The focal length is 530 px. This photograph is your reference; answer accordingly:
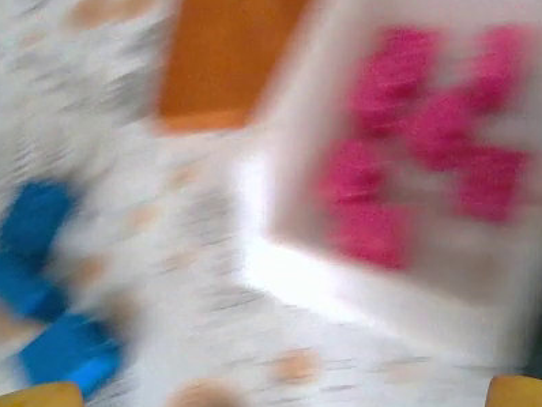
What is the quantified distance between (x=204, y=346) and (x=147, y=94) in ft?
0.592

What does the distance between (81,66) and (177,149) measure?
12.4cm

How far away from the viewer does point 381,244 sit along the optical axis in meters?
0.238

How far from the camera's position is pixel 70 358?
260 millimetres

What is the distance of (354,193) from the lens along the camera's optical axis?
0.253 meters

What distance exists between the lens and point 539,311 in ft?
0.606

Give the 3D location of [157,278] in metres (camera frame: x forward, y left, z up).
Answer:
(0.302, 0.064, -0.042)

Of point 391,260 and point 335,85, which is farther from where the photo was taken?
point 335,85

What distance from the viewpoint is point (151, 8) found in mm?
404

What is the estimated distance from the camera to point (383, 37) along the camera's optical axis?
0.977 feet

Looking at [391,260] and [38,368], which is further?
[38,368]

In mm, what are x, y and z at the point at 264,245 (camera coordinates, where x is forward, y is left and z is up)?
(239, 3, -19)

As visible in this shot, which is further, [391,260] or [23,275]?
[23,275]

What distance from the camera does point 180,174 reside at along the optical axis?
1.079 ft

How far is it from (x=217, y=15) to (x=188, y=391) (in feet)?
0.776

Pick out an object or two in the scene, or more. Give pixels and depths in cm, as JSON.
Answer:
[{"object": "pink legos", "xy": [439, 136], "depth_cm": 25.5}]

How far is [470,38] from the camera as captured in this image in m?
0.288

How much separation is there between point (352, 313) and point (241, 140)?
13.9 centimetres
